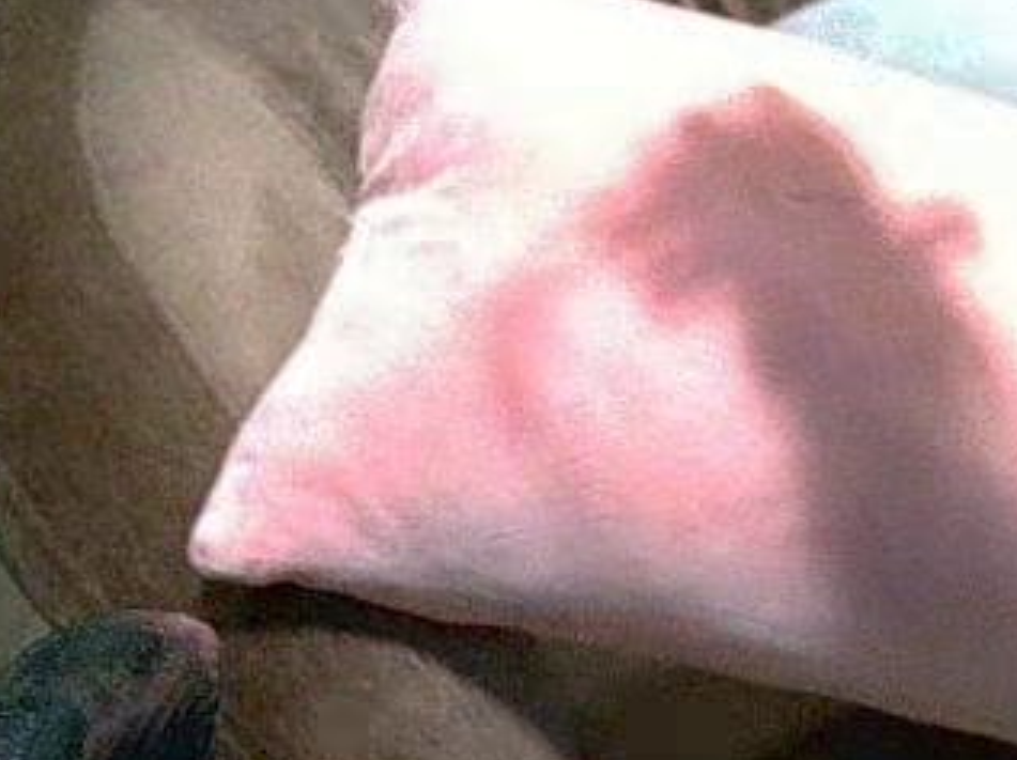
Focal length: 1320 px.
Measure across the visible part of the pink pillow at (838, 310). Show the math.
Physical size: about 23.1 cm
Opposite edges: (762, 682), (888, 70)
Size in pixels = sqrt((888 - 762)^2 + (682 - 70)^2) = 625 px
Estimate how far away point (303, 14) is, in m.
0.64
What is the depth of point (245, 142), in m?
0.59
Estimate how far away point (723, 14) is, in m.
0.78
